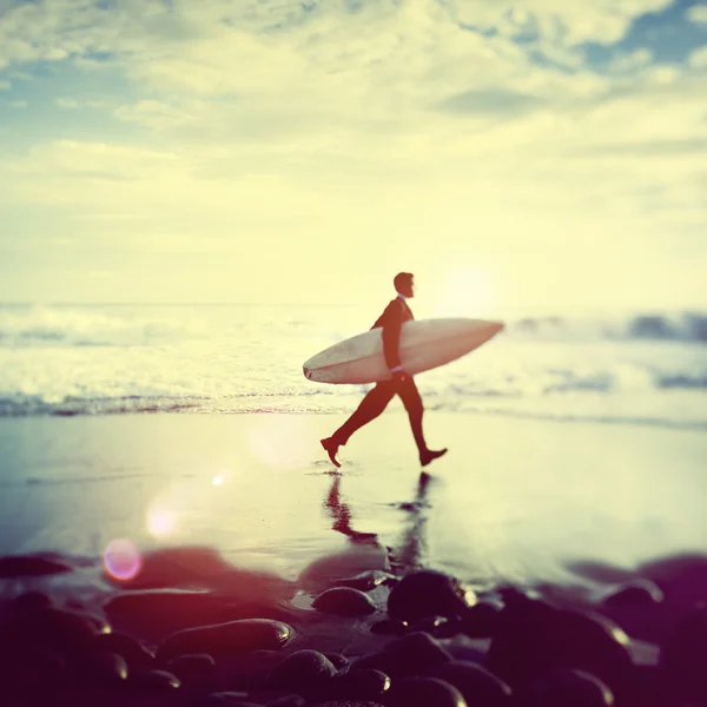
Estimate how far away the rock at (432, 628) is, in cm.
401.6
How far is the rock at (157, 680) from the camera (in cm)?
359.4
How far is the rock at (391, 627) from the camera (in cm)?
402.0
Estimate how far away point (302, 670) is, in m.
3.527
